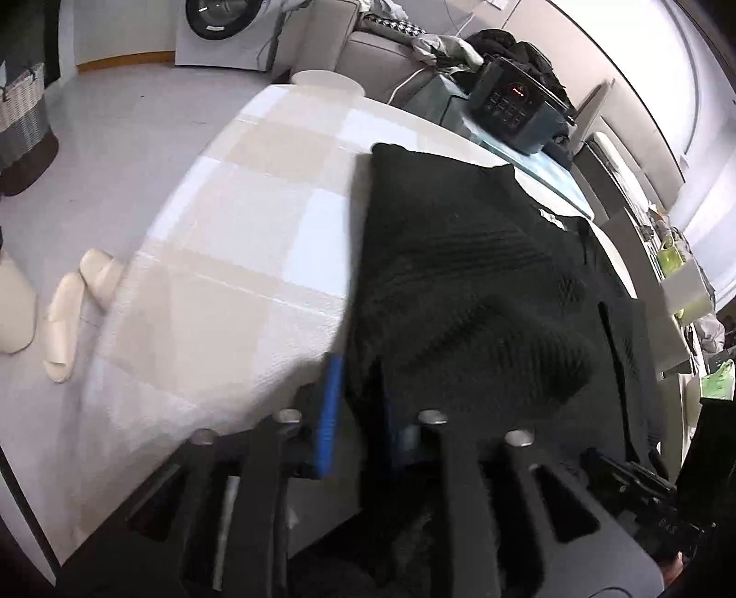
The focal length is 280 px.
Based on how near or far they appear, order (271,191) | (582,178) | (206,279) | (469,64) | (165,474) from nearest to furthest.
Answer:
(165,474) < (206,279) < (271,191) < (469,64) < (582,178)

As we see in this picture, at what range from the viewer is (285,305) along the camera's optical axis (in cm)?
14.5

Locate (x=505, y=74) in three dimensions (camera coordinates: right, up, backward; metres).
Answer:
(0.368, 0.551, -0.487)

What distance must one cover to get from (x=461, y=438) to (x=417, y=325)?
0.083m

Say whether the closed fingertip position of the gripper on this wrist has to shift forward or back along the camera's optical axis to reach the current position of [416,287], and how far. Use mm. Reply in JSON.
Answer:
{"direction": "forward", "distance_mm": 27}

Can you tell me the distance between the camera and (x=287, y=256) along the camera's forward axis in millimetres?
158

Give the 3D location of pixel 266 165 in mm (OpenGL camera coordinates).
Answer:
(-68, 94, -187)

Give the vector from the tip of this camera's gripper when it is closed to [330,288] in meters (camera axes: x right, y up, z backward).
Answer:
(-0.016, 0.037, -0.027)

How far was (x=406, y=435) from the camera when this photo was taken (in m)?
0.072

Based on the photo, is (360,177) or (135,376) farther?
(360,177)

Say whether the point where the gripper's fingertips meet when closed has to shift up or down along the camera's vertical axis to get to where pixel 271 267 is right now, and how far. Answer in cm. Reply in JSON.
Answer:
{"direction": "up", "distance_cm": 4.9}

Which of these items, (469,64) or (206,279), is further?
(469,64)

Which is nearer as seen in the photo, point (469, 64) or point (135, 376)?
point (135, 376)

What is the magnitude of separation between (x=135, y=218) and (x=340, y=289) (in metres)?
0.906

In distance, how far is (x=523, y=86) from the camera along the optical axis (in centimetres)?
47.9

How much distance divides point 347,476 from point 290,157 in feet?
0.702

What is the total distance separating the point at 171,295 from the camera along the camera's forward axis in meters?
0.125

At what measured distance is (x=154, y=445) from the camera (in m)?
0.090

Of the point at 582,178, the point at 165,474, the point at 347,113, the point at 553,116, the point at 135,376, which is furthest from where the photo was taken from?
the point at 582,178

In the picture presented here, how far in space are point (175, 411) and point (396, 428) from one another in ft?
0.326

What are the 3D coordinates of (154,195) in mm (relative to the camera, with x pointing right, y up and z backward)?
(-688, 328, -734)

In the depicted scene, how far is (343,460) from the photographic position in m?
0.114

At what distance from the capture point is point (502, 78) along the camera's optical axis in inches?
19.66

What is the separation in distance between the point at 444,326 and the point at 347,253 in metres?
0.071

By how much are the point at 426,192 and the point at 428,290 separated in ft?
0.256

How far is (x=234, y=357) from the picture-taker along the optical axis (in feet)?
0.407

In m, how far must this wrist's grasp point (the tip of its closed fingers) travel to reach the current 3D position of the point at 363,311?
0.030
